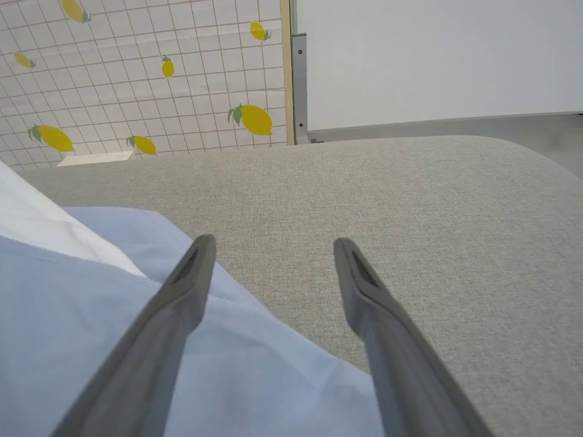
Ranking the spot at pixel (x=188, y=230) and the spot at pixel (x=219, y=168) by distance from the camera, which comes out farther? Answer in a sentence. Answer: Of the spot at pixel (x=188, y=230) and the spot at pixel (x=219, y=168), the more distant from the viewpoint is the spot at pixel (x=219, y=168).
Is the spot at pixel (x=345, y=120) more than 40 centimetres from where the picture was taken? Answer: Yes.
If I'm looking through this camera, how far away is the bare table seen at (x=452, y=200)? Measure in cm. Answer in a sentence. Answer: From the look of it, the bare table seen at (x=452, y=200) is 26.7 centimetres from the camera.
